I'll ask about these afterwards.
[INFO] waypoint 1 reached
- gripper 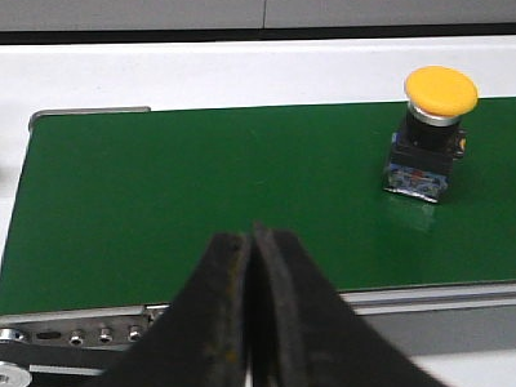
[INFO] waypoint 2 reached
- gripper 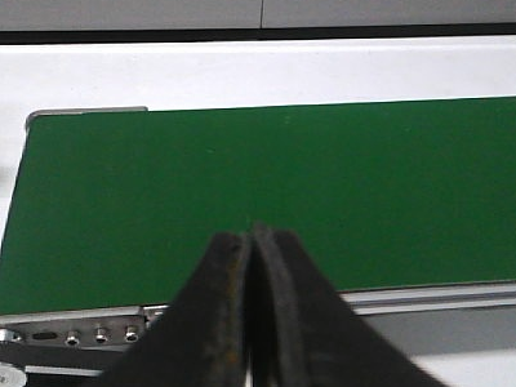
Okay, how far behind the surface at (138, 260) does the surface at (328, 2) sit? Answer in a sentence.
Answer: The depth of the surface at (328, 2) minus the depth of the surface at (138, 260) comes out to 23.6cm.
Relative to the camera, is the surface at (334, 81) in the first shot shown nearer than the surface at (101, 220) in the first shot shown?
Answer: Nope
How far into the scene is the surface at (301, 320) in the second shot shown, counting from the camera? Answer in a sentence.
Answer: In camera coordinates, the surface at (301, 320) in the second shot shown has a depth of 8.3cm.
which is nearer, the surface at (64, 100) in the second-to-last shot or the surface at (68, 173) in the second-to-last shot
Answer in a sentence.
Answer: Depth-wise, of the surface at (64, 100) in the second-to-last shot and the surface at (68, 173) in the second-to-last shot, the nearer is the surface at (68, 173) in the second-to-last shot.
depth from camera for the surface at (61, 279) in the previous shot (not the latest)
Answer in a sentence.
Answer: The distance between the camera and the surface at (61, 279) in the previous shot (not the latest) comes out to 32.9cm.
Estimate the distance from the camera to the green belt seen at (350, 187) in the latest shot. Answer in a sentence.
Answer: The green belt seen at (350, 187) in the latest shot sits 38.7cm from the camera.
